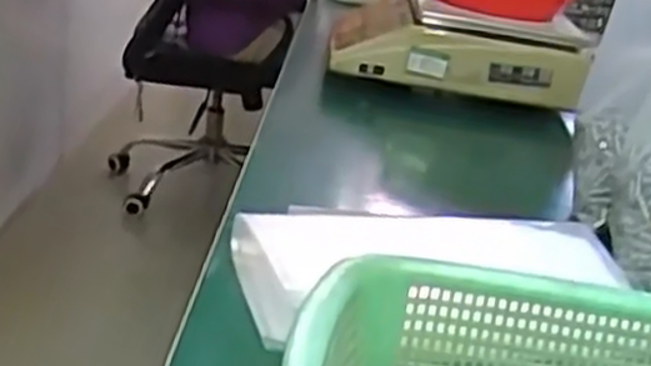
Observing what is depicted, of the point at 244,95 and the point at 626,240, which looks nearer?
the point at 626,240

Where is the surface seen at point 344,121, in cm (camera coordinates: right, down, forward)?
(2.4, -7.8, 114.7)

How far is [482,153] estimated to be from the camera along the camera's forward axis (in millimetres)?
1131

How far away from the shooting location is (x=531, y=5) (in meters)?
1.13

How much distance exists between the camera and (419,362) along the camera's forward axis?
49.6 cm

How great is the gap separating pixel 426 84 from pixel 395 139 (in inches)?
3.23

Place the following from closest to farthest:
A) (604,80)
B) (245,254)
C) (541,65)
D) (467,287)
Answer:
(467,287), (245,254), (604,80), (541,65)

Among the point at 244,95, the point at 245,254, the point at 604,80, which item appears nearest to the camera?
the point at 245,254

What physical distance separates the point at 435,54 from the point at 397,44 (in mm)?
47

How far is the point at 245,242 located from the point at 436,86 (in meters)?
0.56

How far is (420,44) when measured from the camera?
1088 millimetres

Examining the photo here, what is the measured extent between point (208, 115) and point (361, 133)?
5.649 feet

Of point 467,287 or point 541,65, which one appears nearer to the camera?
point 467,287

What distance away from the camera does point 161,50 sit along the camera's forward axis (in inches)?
102.99

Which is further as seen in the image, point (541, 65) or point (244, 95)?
point (244, 95)

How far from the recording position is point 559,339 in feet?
1.61

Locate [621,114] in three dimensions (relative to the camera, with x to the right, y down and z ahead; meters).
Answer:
(0.270, -0.063, 0.805)

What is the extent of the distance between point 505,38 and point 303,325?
78.2cm

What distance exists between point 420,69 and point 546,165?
197 millimetres

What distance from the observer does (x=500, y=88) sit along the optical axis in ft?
3.67

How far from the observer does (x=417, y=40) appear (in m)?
1.09

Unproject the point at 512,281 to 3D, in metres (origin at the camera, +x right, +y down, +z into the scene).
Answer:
(0.102, 0.054, 0.490)

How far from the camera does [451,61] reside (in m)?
1.10
